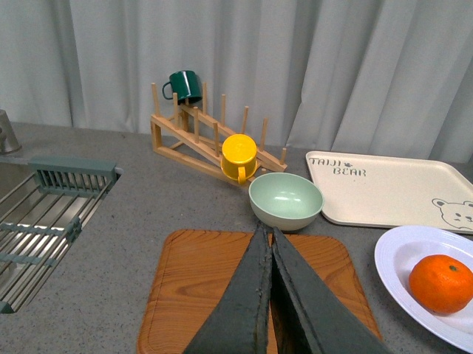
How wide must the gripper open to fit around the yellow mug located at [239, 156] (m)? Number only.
0.067
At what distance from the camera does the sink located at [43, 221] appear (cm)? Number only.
61.2
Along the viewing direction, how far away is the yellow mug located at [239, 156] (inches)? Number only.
22.0
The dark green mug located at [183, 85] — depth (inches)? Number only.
27.8
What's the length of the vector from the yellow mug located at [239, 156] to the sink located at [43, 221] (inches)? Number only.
17.0
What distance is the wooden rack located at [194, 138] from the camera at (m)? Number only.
0.668
